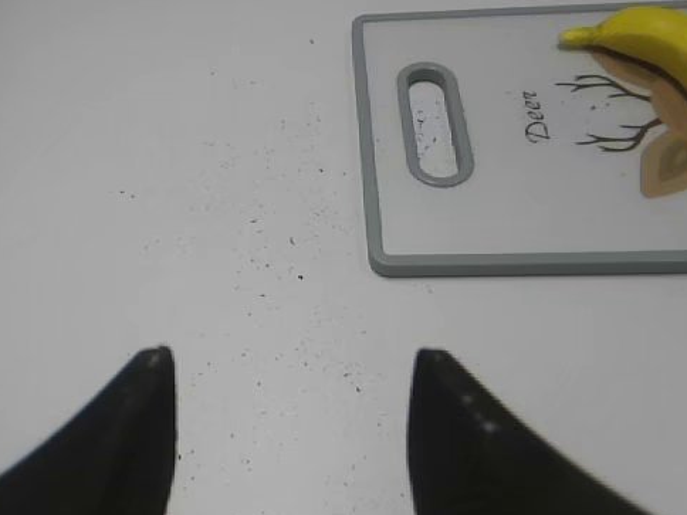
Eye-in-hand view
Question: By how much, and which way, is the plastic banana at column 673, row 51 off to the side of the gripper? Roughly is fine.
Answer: 246 mm to the right, roughly.

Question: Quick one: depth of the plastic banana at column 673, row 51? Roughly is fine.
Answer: 449 mm or so.

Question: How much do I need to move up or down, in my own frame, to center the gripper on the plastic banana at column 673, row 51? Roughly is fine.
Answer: Jog 14 mm up.

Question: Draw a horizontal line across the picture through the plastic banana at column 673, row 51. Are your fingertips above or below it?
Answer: The fingertips appear below the plastic banana at column 673, row 51 in the picture.

